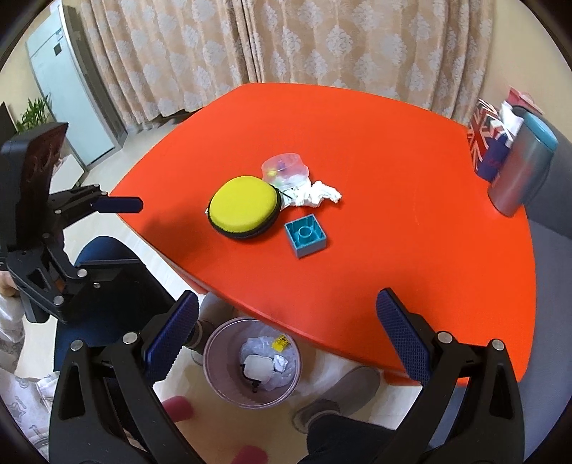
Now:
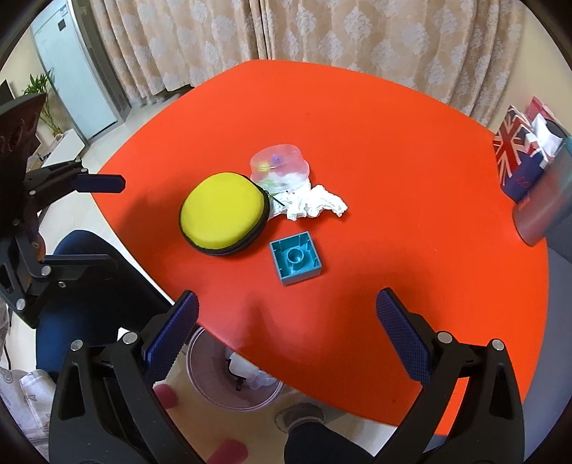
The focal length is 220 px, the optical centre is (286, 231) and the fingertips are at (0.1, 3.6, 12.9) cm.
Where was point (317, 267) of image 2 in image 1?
[323, 239]
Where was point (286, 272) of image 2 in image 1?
[299, 244]
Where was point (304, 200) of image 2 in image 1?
[307, 193]
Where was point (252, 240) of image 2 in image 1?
[270, 225]
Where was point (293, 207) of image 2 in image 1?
[299, 198]
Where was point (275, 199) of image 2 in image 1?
[284, 194]
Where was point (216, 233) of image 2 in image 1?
[241, 220]
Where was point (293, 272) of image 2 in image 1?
[304, 244]
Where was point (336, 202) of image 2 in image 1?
[332, 192]
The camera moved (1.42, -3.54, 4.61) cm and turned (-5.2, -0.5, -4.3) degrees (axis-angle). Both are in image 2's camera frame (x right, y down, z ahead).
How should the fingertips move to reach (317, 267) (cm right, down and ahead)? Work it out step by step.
Match in image 1: (323, 239)
Lens distortion: small
Without the rotation = (323, 239) rotated by (5.2, 0.5, 4.3) degrees = (325, 222)
Parallax in y = 222 − 267 = -45 px
Pixels from centre = 222 − 231 = -9 px
Depth = (focal length × move down − pixels from centre × move ahead) / parallax = (220 × (-3.54) − (-9) × 4.61) / (-45) = (-778.8 − (-41.49)) / (-45) = -737.31 / (-45) = 16.4 cm
Right of the camera = (x − centre x) × depth / focal length = (317 − 286) × 16.4 / 220 = 2.3 cm
Down from the camera = (y − centre y) × depth / focal length = (267 − 231) × 16.4 / 220 = 2.7 cm
From the fingertips = (right, down, depth) − fingertips = (2.3, 2.7, 16.4) − (0.1, 3.6, 12.9) = (2.2, -0.9, 3.5) cm
Would closing now pinch that exact spot? no
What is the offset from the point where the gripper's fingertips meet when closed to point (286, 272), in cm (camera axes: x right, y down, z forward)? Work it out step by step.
Match in image 1: (299, 244)
Lens distortion: small
Without the rotation = (299, 244) rotated by (5.2, 0.5, 4.3) degrees = (301, 225)
Parallax in y = 225 − 272 = -47 px
Pixels from centre = 225 − 231 = -6 px
Depth = (focal length × move down − pixels from centre × move ahead) / parallax = (220 × (-3.54) − (-6) × 4.61) / (-47) = (-778.8 − (-27.66)) / (-47) = -751.14 / (-47) = 16.0 cm
Right of the camera = (x − centre x) × depth / focal length = (286 − 286) × 16.0 / 220 = 0.0 cm
Down from the camera = (y − centre y) × depth / focal length = (272 − 231) × 16.0 / 220 = 3.0 cm
From the fingertips = (right, down, depth) − fingertips = (0.0, 3.0, 16.0) − (0.1, 3.6, 12.9) = (-0.1, -0.6, 3.1) cm
Would closing now pinch that exact spot? no
